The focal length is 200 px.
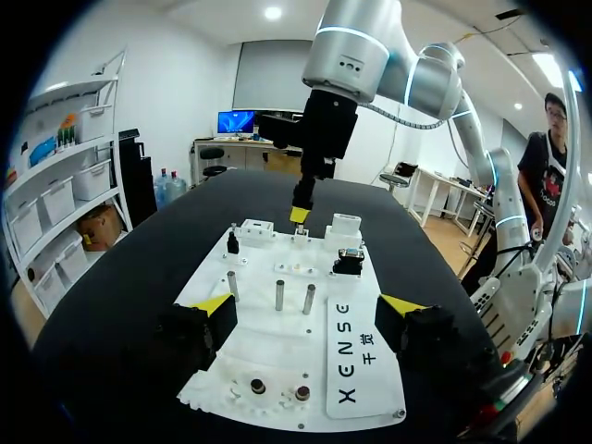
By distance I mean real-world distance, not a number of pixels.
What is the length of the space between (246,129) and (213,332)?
10.336 ft

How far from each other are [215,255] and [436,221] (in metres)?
3.396

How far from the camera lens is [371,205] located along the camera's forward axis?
0.567m

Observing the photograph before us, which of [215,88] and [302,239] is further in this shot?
[215,88]

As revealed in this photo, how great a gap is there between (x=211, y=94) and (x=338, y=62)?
3089 mm

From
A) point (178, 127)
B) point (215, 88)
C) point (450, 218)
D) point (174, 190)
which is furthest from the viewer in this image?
point (450, 218)

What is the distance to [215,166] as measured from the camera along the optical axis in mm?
1975

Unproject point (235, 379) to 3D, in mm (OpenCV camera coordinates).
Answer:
(-59, 130, 119)

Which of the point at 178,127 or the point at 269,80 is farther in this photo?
the point at 269,80

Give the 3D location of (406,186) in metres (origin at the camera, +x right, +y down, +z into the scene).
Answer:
(1.203, -0.470, 2.059)

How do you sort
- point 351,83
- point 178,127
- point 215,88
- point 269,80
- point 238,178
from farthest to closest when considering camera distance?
point 269,80
point 215,88
point 178,127
point 238,178
point 351,83

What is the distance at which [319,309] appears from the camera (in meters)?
0.208

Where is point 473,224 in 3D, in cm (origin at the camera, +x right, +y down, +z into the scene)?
(276.0, -2.8, 231.9)

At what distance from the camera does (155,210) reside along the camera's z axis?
142.7 cm

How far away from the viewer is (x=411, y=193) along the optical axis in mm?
2665

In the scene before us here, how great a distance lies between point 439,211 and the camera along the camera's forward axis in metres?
2.826

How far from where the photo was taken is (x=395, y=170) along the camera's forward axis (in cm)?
202.1

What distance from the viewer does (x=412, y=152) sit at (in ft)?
8.463

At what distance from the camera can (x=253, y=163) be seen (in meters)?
2.822

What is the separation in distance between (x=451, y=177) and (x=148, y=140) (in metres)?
4.132

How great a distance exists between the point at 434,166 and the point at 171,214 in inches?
127.26

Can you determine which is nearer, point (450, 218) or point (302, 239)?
point (302, 239)

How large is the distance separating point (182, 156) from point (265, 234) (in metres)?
2.522
